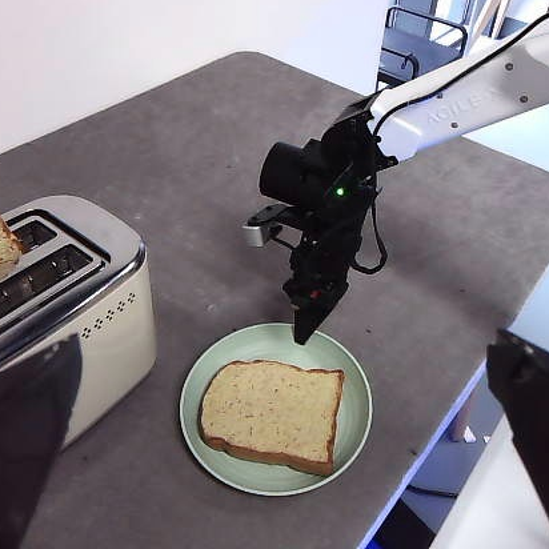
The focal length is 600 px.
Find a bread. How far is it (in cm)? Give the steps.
Pixel: (268, 412)
Endpoints: (201, 406), (336, 423)
Size in pixels = sqrt((336 - 201)**2 + (423 - 406)**2) = 136 px
True size ~ 13.9 cm
Depth = focal length * true size / size in pixels = 600 * 13.9 / 136 = 61.3 cm
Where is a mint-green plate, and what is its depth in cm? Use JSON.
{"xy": [268, 341], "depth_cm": 70.6}
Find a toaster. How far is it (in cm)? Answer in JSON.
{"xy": [79, 281], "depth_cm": 52.7}
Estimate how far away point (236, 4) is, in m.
1.236
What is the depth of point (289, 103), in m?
1.145
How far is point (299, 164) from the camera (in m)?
0.613
